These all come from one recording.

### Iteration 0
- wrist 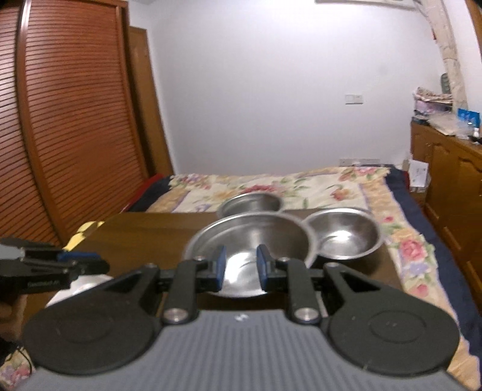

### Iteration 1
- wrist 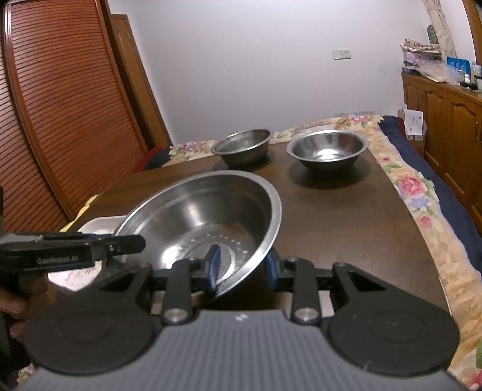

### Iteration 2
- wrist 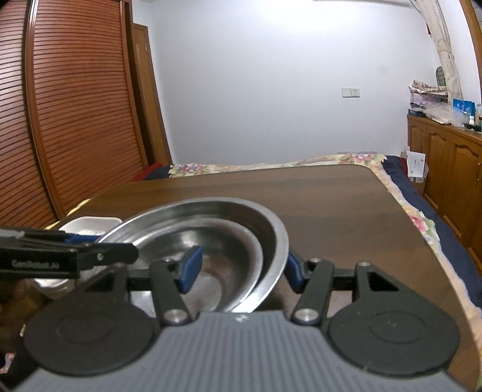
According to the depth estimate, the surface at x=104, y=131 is 980 millimeters from the camera.
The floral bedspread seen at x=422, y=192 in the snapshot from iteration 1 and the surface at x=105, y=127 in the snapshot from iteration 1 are 1455 millimeters apart.
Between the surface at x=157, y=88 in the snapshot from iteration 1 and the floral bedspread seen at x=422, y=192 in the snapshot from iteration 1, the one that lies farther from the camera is the surface at x=157, y=88 in the snapshot from iteration 1.
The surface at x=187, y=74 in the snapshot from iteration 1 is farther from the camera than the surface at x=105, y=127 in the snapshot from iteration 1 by 868 millimeters.
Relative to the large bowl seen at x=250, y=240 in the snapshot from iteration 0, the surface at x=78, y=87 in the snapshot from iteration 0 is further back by 444 millimeters.
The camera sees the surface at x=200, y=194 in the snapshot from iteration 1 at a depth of 200 millimeters.
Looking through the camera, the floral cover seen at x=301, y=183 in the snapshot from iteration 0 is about 1210 millimeters away.
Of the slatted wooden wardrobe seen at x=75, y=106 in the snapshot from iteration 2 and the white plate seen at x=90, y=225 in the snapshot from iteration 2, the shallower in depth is the white plate.
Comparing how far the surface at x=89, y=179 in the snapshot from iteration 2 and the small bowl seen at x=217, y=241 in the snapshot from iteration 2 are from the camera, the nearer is the small bowl seen at x=217, y=241 in the snapshot from iteration 2.
